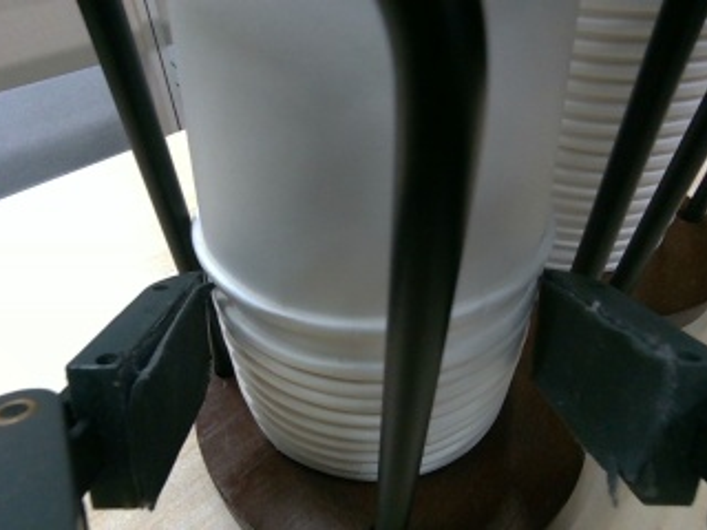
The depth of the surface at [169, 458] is 7.4 cm.
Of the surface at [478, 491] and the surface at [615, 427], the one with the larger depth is the surface at [478, 491].
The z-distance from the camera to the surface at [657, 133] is 8.6 cm.
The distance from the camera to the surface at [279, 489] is 11.1 cm.
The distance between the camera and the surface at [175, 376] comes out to 7.5 cm.
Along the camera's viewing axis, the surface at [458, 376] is 8.5 cm out.
